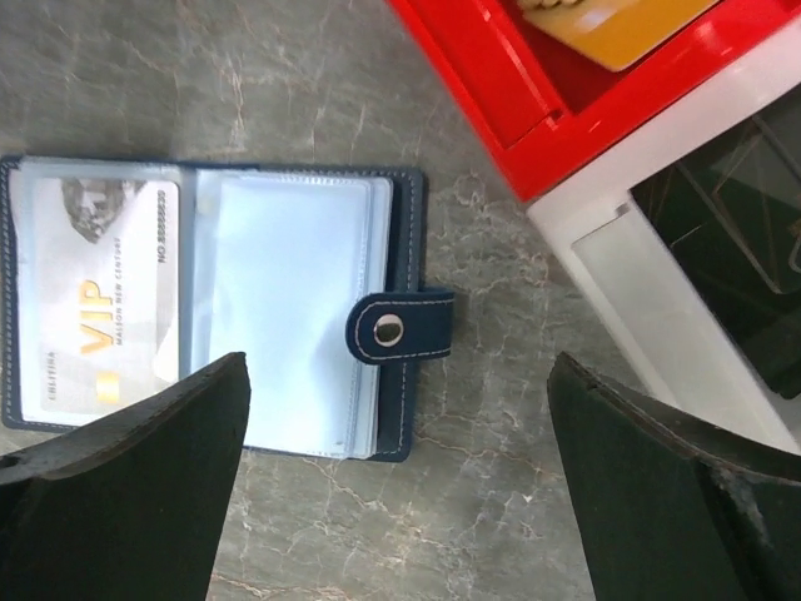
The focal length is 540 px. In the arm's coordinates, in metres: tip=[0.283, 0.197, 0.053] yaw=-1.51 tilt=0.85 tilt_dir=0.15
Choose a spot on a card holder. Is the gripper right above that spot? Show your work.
Card holder: pixel (416, 303)
Where the gripper would land: (403, 356)
Gap right in the picture: about 0.004 m
Gap up in the picture: about 0.016 m
Picture right, in the arm's axes = (cos(yaw), sin(yaw)) = (cos(-1.51), sin(-1.51)) = (0.061, -0.998)
Picture up, in the arm's axes = (-sin(yaw), cos(yaw)) = (0.998, 0.061)
Move = gap right * picture right + gap up * picture up = 0.004 * (0.061, -0.998) + 0.016 * (0.998, 0.061) = (0.016, -0.003) m
New position = tip + move = (0.283, 0.197) + (0.016, -0.003) = (0.299, 0.194) m
Length of the move = sqrt(0.016^2 + (-0.003)^2) = 0.016 m
Lined up (within 0.02 m)? 0.016 < 0.02, so yes
